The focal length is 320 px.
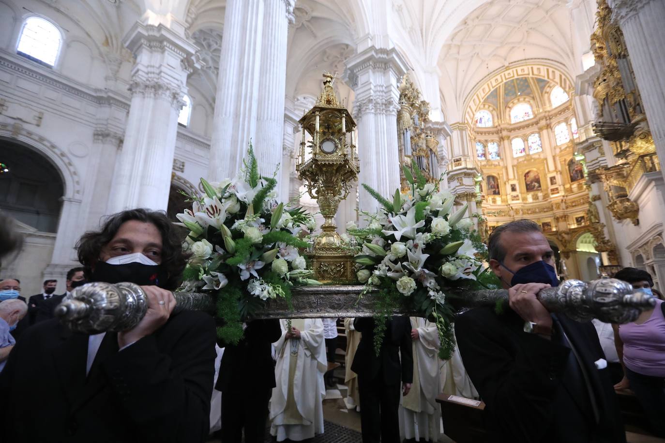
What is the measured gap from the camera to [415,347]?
4465 mm

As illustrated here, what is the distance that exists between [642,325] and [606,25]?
35.2ft

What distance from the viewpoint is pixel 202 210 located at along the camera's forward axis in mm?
2057

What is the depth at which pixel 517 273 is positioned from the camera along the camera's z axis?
1.33 meters

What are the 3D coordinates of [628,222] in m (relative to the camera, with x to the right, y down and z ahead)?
(11.72, 0.03, 12.71)

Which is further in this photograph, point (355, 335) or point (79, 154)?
point (79, 154)

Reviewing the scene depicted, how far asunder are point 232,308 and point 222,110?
16.7ft

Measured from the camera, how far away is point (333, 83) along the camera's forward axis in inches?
757

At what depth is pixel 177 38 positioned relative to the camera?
30.8 feet

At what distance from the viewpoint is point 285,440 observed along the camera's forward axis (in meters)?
3.97

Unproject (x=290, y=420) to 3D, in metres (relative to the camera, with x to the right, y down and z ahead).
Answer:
(-0.51, 2.44, 3.95)

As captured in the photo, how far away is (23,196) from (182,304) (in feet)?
56.2

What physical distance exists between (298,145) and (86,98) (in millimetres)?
11341

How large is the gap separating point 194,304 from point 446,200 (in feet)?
5.60

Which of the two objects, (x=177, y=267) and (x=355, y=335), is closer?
(x=177, y=267)

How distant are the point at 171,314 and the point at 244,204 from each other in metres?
0.99

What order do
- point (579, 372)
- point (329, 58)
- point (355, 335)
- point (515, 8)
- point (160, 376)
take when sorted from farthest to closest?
point (515, 8), point (329, 58), point (355, 335), point (579, 372), point (160, 376)

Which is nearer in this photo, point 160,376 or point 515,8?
point 160,376

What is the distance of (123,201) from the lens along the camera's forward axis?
8.30m

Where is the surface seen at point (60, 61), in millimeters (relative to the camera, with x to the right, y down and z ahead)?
(-10562, -6217, 12477)

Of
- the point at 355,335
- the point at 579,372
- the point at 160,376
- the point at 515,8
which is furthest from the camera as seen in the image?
the point at 515,8

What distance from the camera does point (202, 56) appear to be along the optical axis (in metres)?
16.6

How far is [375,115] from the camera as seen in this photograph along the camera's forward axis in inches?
438
